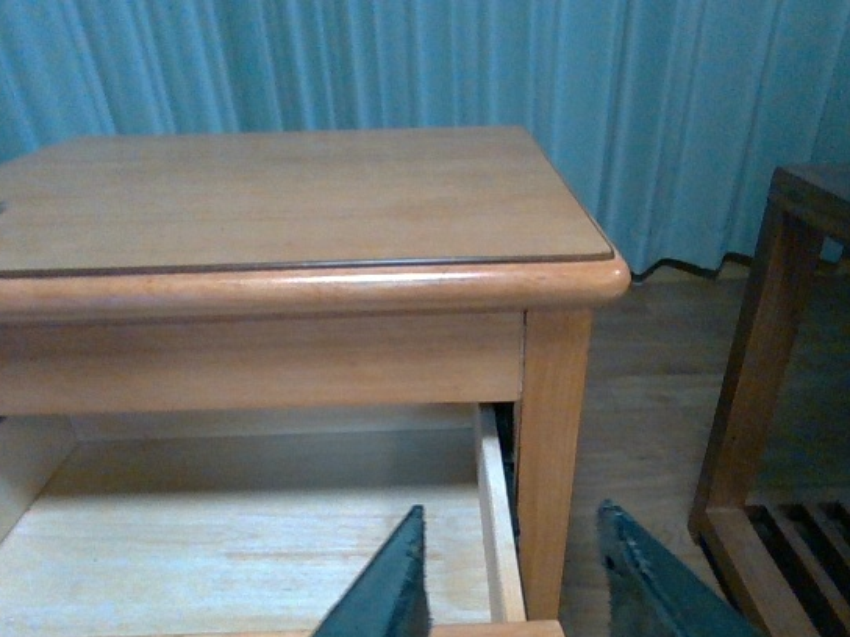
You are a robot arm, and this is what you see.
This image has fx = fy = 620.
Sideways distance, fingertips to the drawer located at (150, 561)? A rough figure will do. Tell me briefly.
Probably 21cm to the left.
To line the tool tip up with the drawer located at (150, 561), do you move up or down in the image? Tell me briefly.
Shift down.
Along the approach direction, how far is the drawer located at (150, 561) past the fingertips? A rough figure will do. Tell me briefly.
Still 22cm.
